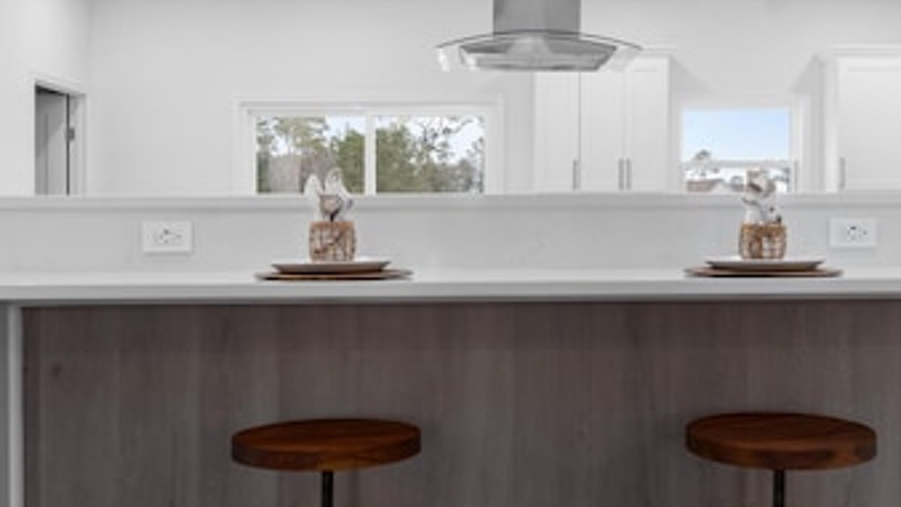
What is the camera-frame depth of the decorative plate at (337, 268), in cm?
203.5
